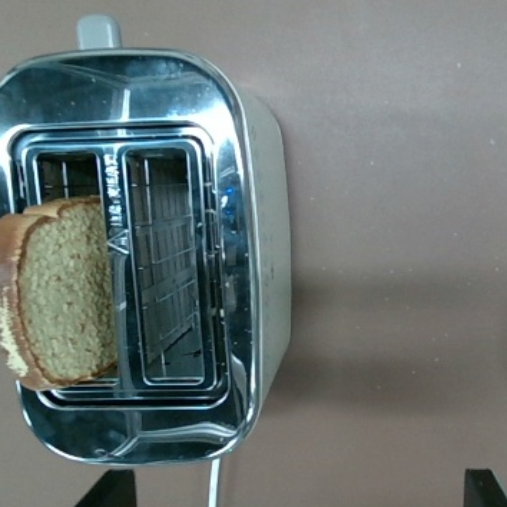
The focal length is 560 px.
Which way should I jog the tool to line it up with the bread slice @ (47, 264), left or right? left
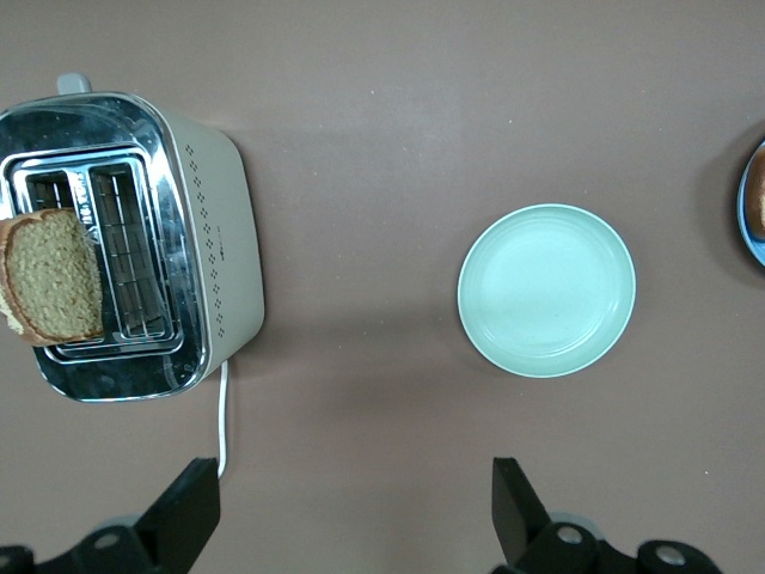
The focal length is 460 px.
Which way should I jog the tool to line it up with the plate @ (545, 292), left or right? right
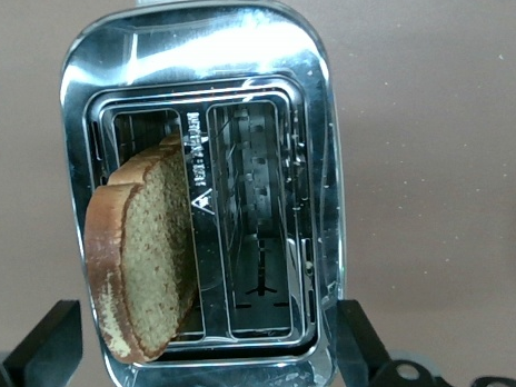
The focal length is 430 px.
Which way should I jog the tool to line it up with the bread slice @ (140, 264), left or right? left
